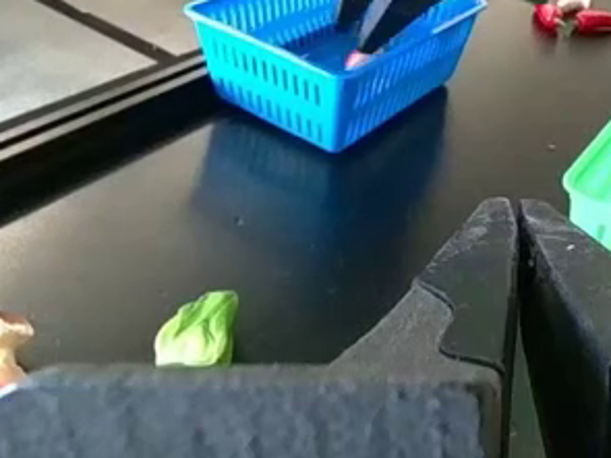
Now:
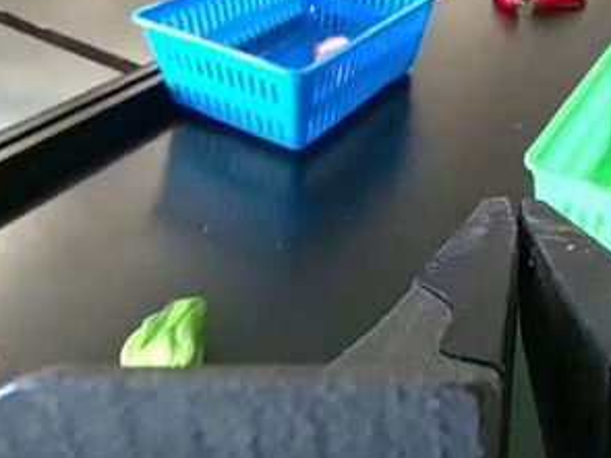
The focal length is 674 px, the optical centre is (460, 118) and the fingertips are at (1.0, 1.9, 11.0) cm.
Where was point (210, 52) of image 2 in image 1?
[256, 50]
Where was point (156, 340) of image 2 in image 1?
[190, 330]
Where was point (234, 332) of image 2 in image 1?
[266, 327]
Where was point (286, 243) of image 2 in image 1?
[320, 243]
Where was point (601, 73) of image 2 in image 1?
out of view
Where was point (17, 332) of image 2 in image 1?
[58, 309]
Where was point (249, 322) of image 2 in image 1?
[282, 317]
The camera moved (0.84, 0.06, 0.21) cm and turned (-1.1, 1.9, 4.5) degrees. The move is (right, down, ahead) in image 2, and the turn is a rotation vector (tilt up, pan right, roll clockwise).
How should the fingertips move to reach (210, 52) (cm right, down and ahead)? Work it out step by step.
In image 1: (256, 50)
Lens distortion: small, but the point shifts too little to triangulate reliably
Estimated depth: about 33.0 cm
Right of the camera = (x - centre x) * depth / focal length = (210 - 460) * 33.0 / 674 = -12.2 cm
Down from the camera = (y - centre y) * depth / focal length = (52 - 118) * 33.0 / 674 = -3.2 cm
Offset = (right, down, depth) - fingertips = (-12.2, -3.2, 33.0) - (1.0, 1.9, 11.0) = (-13.2, -5.1, 22.0) cm
Is that point where the fingertips would close? no
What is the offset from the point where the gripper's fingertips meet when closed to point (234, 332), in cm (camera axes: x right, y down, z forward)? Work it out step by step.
In image 1: (266, 327)
Lens distortion: small
Without the rotation = (266, 327) rotated by (1.1, -1.9, -4.5) degrees = (259, 330)
Parallax in x = 259 - 234 = 25 px
Pixels from centre = 259 - 460 = -201 px
Depth = (focal length * move right - pixels from centre * move ahead) / parallax = (674 * 0.84 - (-201) * 0.21) / 25 = (566.16 - (-42.21)) / 25 = 608.37 / 25 = 24.3 cm
Right of the camera = (x - centre x) * depth / focal length = (234 - 460) * 24.3 / 674 = -8.1 cm
Down from the camera = (y - centre y) * depth / focal length = (332 - 118) * 24.3 / 674 = 7.7 cm
Offset = (right, down, depth) - fingertips = (-8.1, 7.7, 24.3) - (1.0, 1.9, 11.0) = (-9.1, 5.8, 13.3) cm
Is that point where the fingertips would close? no
